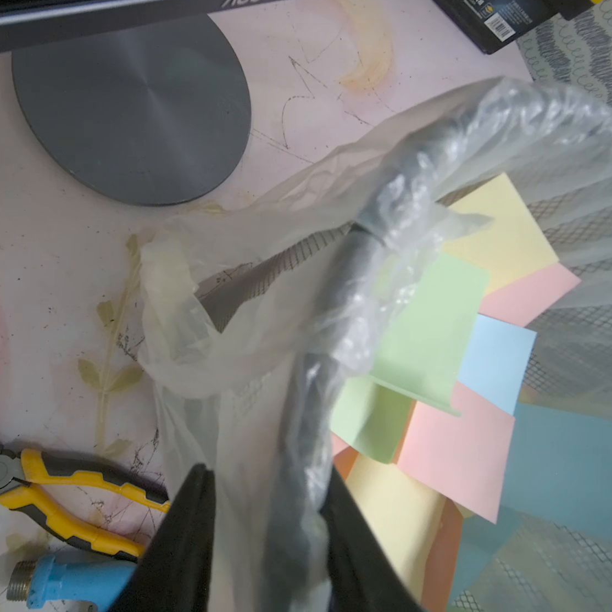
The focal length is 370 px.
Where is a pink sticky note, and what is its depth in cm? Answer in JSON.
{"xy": [453, 450], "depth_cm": 17.9}
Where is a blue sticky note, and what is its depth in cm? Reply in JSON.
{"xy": [582, 478], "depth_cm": 19.1}
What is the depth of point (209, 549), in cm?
8.4
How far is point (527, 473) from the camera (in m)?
0.201
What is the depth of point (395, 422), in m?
0.167
